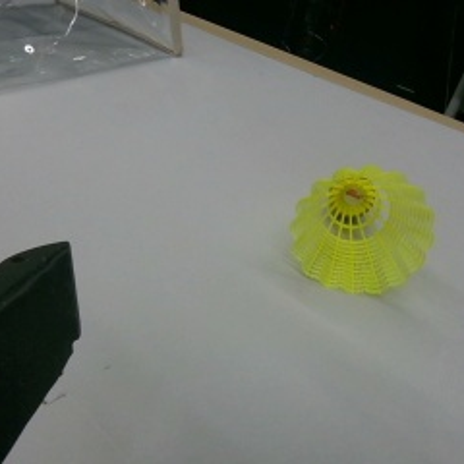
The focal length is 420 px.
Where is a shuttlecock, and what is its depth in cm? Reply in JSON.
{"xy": [362, 231], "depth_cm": 23.4}
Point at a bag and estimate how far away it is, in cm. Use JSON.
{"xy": [10, 37], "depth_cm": 39.4}
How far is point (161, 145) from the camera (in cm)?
28.9
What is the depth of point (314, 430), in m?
0.153
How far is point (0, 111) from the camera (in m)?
0.293
